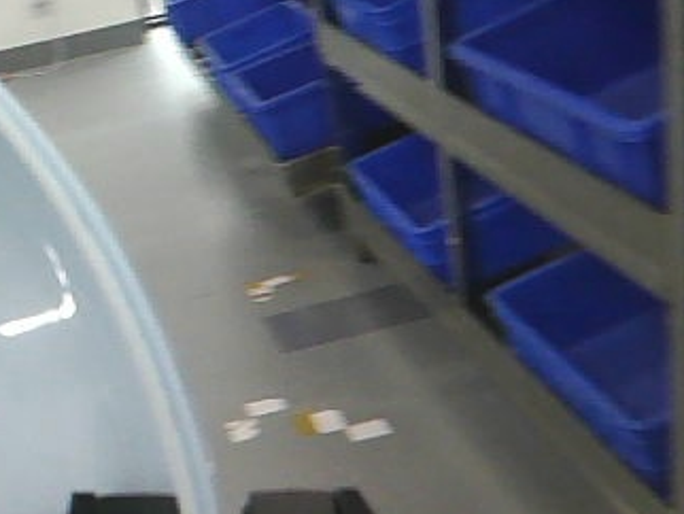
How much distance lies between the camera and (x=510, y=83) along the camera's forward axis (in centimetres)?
151.2

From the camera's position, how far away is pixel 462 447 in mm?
1821

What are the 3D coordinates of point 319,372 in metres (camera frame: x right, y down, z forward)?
(-0.043, 0.230, 2.087)

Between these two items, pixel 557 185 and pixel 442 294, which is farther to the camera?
pixel 442 294

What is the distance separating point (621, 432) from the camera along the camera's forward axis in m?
1.524

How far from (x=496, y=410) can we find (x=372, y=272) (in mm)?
632

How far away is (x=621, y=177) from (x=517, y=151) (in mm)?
242

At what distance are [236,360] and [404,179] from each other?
0.602 m

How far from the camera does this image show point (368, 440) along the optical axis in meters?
1.867

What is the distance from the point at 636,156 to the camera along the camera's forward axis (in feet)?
4.305

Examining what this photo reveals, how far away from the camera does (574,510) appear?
5.422 feet

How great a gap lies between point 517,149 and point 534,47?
0.672 feet

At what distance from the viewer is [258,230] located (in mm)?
2752

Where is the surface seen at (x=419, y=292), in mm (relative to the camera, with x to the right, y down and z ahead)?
(162, 74, 2254)

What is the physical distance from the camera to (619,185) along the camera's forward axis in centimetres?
140.0

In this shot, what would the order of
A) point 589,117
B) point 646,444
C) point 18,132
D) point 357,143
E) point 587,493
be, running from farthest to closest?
point 357,143
point 587,493
point 646,444
point 589,117
point 18,132

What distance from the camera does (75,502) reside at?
0.113 meters

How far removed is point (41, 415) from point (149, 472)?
2.1 centimetres

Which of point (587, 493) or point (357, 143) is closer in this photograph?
point (587, 493)

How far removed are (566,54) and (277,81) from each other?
1.485 m

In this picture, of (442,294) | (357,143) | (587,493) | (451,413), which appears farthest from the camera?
(357,143)

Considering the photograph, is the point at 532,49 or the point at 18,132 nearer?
the point at 18,132

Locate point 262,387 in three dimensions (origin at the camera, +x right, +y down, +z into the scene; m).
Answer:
(-0.155, 0.258, 2.062)
